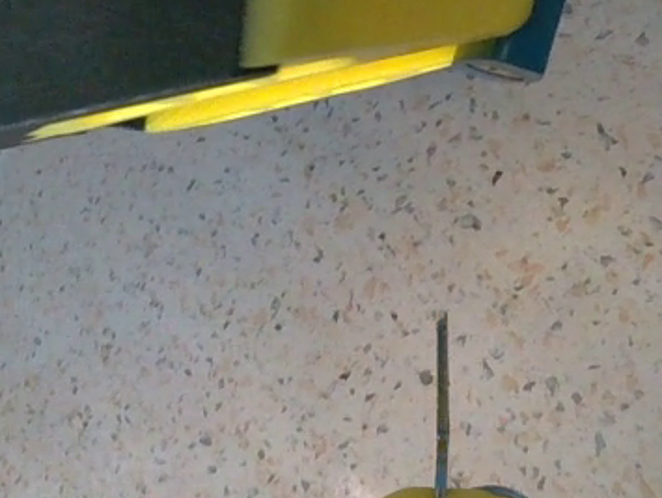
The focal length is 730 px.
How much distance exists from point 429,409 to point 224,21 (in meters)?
0.113

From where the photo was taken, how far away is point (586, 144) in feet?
0.499

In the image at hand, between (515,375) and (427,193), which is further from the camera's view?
(427,193)

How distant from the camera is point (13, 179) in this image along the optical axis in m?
0.298

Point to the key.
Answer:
(441, 394)

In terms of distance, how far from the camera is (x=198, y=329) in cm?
21.4

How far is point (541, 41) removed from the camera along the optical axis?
3.60 inches

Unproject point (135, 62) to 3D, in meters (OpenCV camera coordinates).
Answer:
(-0.018, -0.017, 0.071)

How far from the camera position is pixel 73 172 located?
27.3 centimetres

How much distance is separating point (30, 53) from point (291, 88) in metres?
0.046

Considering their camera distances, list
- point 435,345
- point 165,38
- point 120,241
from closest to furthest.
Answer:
1. point 165,38
2. point 435,345
3. point 120,241

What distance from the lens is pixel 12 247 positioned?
0.287m

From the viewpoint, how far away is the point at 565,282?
0.485 feet

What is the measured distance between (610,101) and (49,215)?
0.204 m

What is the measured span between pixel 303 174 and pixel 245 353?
0.167 ft

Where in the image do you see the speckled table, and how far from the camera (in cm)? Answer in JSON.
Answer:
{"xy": [118, 344], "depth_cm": 23.5}

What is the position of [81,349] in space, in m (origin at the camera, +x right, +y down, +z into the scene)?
(-0.079, 0.032, 0.246)

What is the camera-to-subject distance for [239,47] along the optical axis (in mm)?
70

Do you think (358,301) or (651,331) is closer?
(651,331)
